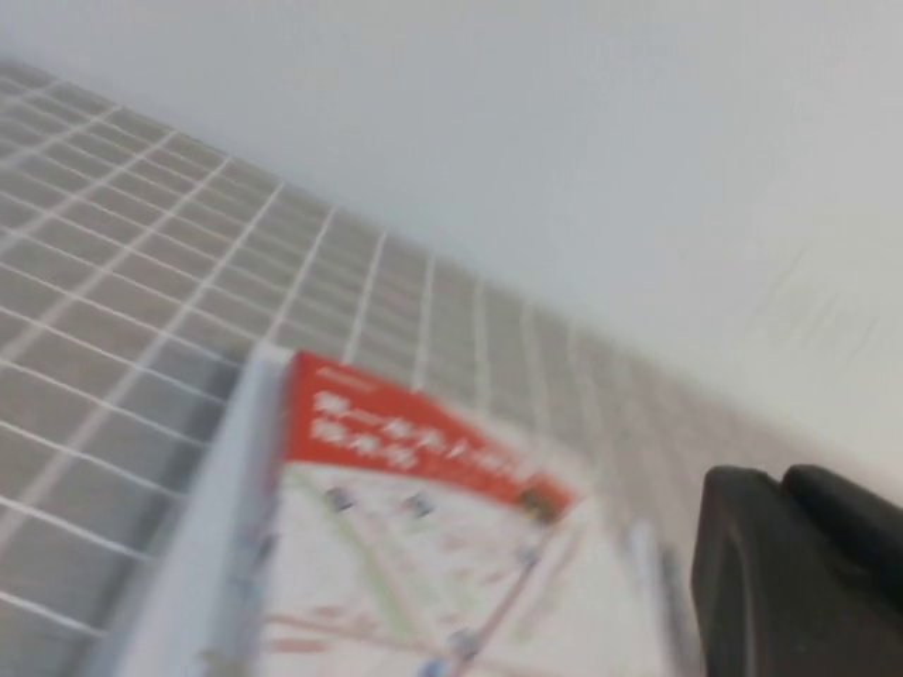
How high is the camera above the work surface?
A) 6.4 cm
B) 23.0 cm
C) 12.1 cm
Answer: B
